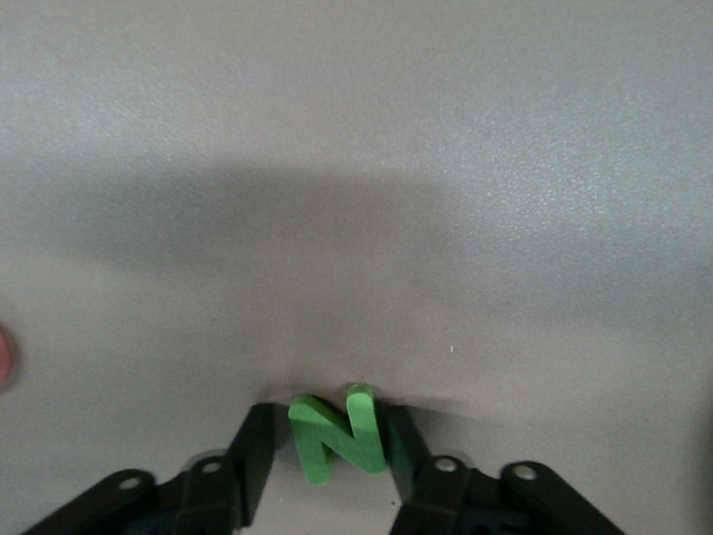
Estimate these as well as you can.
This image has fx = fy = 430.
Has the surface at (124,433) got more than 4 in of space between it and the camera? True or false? True
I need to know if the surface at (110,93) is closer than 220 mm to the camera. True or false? True
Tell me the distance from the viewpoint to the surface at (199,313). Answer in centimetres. That's 15.0 cm.
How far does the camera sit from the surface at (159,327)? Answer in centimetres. 15.1 cm, roughly.
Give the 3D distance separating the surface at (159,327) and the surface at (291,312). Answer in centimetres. Looks like 4.8 cm.
